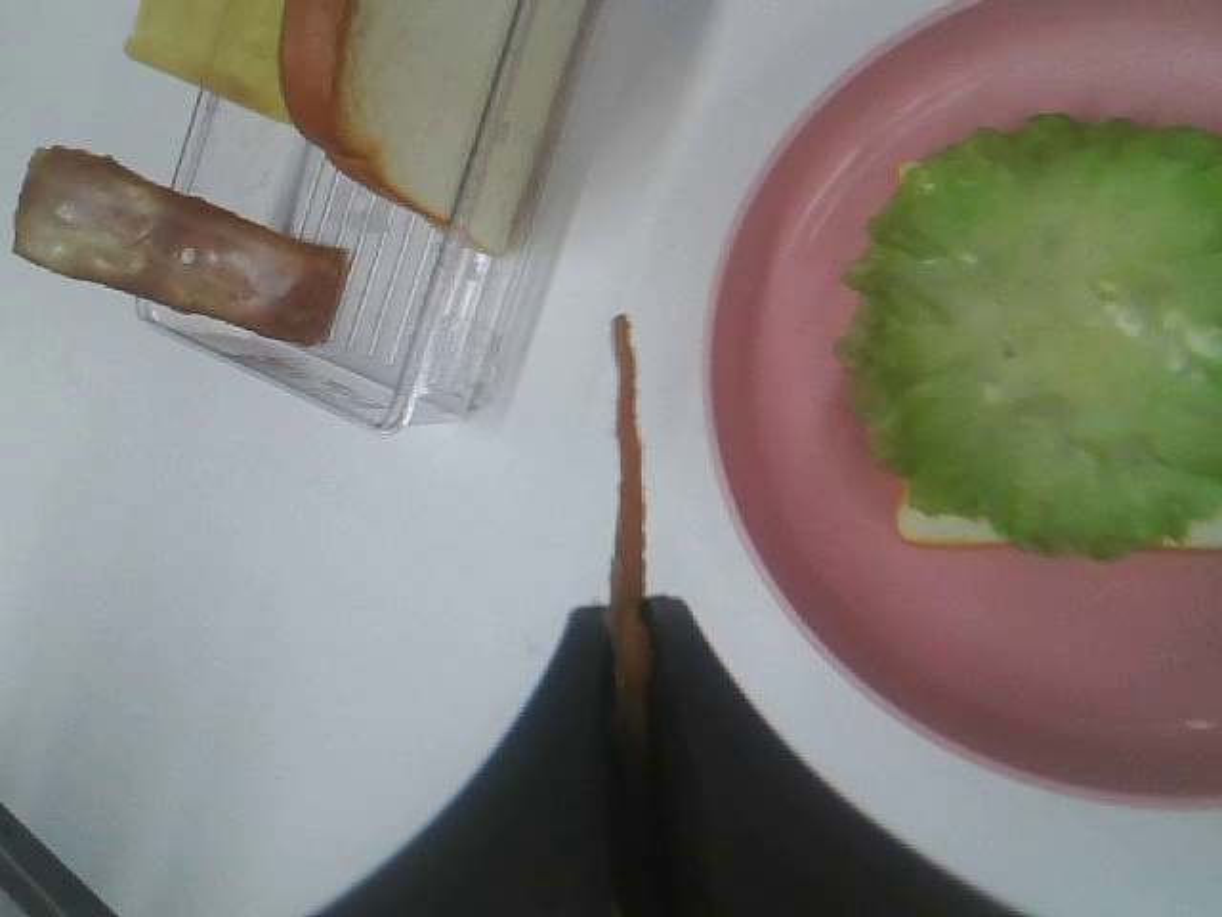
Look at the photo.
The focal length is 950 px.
Reading the photo right to left like a line of Arabic text, do you come to the bacon strip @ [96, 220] after or before the photo's centre?

after

A person stands in front of the camera, facing it. Which of their hands, right or left, is farther from the bacon strip?

left

